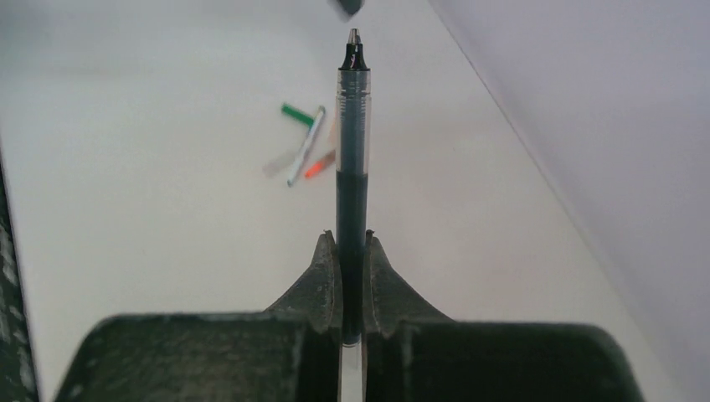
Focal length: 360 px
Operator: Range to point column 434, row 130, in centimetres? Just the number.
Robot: 56.5
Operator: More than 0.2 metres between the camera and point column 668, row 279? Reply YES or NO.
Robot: YES.
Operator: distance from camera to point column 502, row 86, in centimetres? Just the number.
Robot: 70.0
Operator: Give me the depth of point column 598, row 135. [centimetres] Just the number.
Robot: 58.8
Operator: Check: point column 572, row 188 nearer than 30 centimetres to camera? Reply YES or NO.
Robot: NO.
